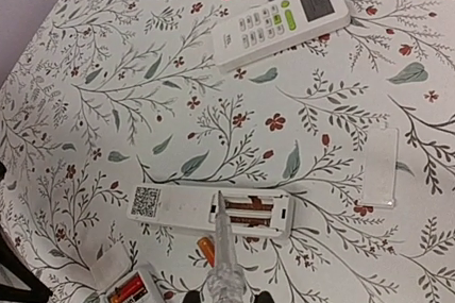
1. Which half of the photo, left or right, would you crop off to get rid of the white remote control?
right
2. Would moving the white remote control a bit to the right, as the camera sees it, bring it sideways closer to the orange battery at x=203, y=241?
no
